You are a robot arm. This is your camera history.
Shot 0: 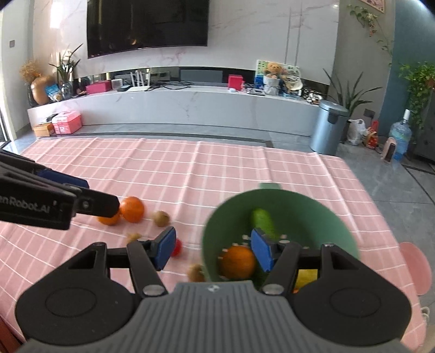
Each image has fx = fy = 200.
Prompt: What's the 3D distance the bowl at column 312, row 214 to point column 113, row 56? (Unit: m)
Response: Looks like 2.11 metres.

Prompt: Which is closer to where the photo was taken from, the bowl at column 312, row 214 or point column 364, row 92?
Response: the bowl at column 312, row 214

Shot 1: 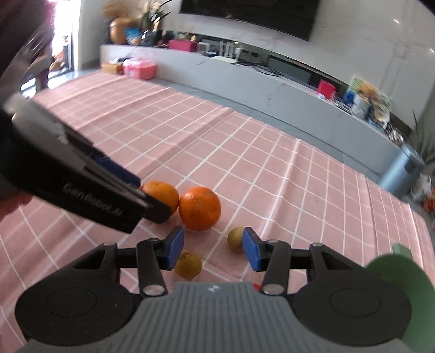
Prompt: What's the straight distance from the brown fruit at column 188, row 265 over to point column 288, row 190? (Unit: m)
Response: roughly 0.18 metres

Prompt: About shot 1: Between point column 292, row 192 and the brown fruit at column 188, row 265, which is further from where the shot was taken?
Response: Point column 292, row 192, it's more distant.

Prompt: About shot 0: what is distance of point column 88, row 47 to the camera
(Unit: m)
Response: Maybe 1.35 metres.

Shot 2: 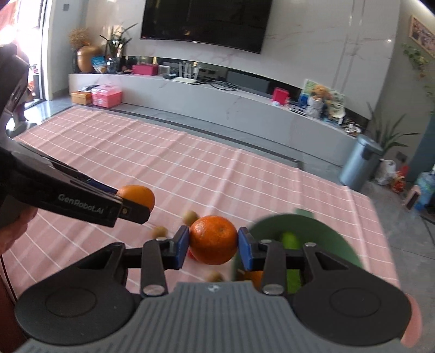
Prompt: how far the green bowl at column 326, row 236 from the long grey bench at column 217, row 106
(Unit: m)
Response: I get 1.54 metres.

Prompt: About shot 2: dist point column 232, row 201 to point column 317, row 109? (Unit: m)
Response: About 1.52 metres apart.

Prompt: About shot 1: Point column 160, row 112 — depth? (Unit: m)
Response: I'd estimate 0.37 metres.

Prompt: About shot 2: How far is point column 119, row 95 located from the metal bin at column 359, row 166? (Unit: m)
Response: Approximately 2.21 metres.

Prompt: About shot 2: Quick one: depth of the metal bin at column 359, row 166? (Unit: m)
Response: Roughly 1.18 metres.

